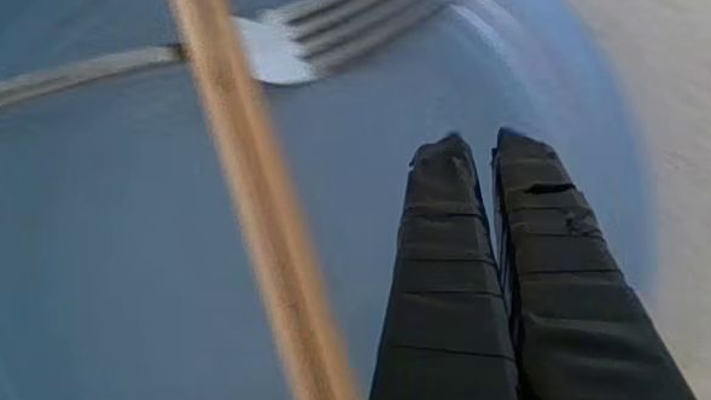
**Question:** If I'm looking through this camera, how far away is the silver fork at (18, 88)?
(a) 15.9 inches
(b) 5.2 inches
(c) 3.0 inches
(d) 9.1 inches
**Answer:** d

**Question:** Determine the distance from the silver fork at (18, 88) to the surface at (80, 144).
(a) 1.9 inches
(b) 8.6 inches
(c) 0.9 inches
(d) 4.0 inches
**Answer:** c

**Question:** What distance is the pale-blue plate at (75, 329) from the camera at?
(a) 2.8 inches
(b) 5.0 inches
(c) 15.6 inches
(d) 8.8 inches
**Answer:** d

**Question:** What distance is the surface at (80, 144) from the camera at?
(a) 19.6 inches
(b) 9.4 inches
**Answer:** b

